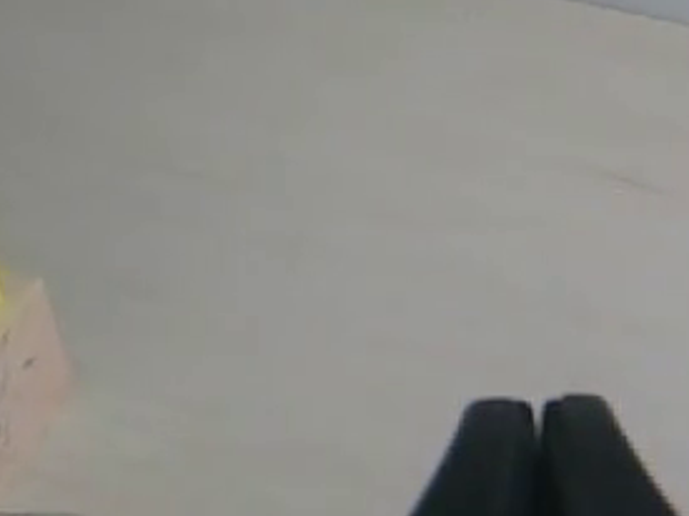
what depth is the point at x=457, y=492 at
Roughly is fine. roughly 97 mm
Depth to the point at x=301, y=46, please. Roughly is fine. roughly 711 mm
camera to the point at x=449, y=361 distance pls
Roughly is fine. roughly 572 mm
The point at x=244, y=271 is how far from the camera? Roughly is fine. roughly 607 mm
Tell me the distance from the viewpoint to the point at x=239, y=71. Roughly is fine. roughly 697 mm
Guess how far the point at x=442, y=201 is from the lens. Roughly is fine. roughly 634 mm
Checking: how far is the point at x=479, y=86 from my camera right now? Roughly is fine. roughly 689 mm
